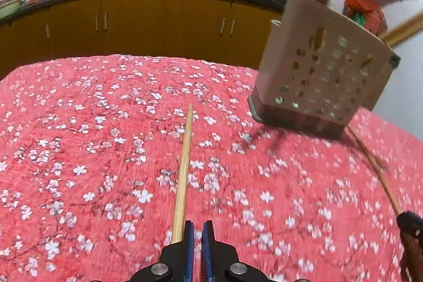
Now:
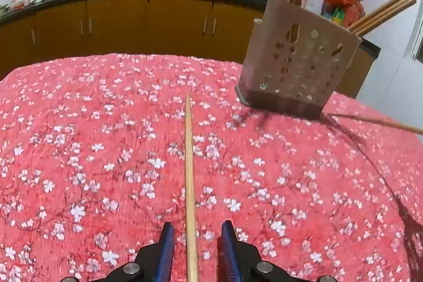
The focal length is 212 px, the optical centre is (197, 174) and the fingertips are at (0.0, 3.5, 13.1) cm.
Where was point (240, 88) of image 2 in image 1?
[253, 100]
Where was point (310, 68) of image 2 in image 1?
[335, 81]
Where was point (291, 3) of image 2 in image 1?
[316, 2]
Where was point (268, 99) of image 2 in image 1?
[285, 115]
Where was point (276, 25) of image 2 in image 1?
[297, 28]
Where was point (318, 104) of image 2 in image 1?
[340, 123]
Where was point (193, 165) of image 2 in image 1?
[184, 200]
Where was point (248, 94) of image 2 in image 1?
[261, 108]
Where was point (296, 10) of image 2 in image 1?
[322, 11]
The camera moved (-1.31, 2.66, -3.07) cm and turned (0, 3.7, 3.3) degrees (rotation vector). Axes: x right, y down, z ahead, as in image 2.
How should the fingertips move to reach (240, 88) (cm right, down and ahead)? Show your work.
Match in image 1: (253, 100)
Lens distortion: too large to triangulate
Depth ≈ 26.8 cm
Right of the camera ≈ 5.9 cm
Down from the camera ≈ -11.7 cm
From the fingertips = (right, down, depth) - fingertips = (5.9, -11.7, 26.8) - (0.0, 3.5, 13.1) = (5.9, -15.2, 13.7) cm
Between the fingers? no
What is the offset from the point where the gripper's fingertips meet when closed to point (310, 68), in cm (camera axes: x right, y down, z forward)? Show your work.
Match in image 1: (335, 81)
Lens distortion: too large to triangulate
Depth ≈ 21.4 cm
Right of the camera ≈ 14.2 cm
Down from the camera ≈ -13.3 cm
From the fingertips = (right, down, depth) - fingertips = (14.2, -13.3, 21.4) - (0.0, 3.5, 13.1) = (14.2, -16.8, 8.3) cm
Between the fingers? no
